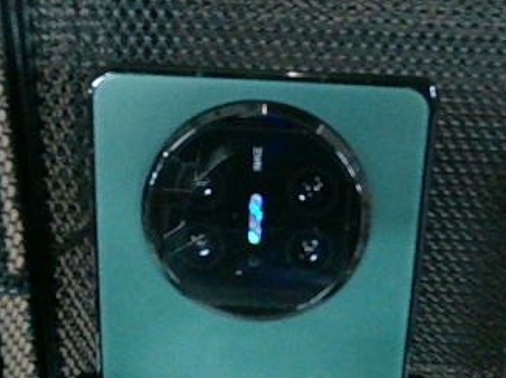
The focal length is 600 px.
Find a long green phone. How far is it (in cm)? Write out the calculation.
Position in the image: (258, 200)
Opposite edges: (101, 310), (410, 310)
Apparent span = 410 - 101 = 309 px
Actual span ≈ 6.8 cm
Distance = focal length × actual span / apparent span = 600 × 6.8 / 309 = 13.2 cm
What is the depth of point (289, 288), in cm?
12.6
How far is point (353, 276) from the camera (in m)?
0.129
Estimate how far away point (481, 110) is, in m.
0.269
